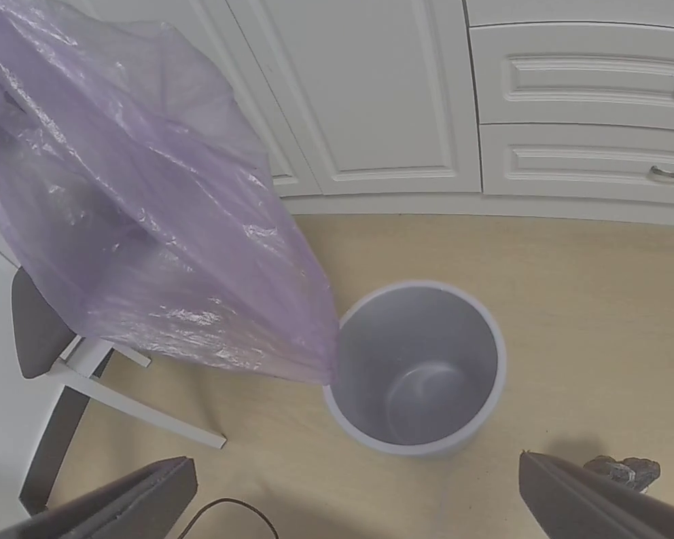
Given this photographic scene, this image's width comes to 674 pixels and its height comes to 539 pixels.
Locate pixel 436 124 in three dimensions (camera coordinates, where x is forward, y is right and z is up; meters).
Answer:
(0.644, 0.191, 0.283)

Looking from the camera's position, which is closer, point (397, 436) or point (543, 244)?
point (397, 436)

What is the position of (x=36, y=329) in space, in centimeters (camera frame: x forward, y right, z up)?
(36.0, -38.2, -7.1)

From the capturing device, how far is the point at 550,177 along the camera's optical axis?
64.2 cm

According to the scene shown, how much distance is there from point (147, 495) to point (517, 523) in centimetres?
58.8

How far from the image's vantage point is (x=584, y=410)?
0.484m

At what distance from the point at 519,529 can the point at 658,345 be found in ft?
1.357

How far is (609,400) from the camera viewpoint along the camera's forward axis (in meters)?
0.476

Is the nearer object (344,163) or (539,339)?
(539,339)

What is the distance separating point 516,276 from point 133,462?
0.987 m

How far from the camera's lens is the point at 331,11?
1.703ft

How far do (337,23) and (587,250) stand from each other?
0.669m

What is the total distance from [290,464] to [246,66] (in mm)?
787

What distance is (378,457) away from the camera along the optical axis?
566mm

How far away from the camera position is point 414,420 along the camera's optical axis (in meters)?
0.587

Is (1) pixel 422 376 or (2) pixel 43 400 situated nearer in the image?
(1) pixel 422 376

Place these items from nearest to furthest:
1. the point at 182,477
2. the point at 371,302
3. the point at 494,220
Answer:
the point at 182,477
the point at 371,302
the point at 494,220

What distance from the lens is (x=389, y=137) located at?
707mm

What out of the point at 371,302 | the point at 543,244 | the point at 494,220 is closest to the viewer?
the point at 371,302

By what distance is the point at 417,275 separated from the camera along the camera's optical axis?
77.1 centimetres

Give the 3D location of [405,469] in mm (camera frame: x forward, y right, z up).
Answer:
(536, 115, -338)

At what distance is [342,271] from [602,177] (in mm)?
611

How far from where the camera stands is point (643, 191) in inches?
22.31
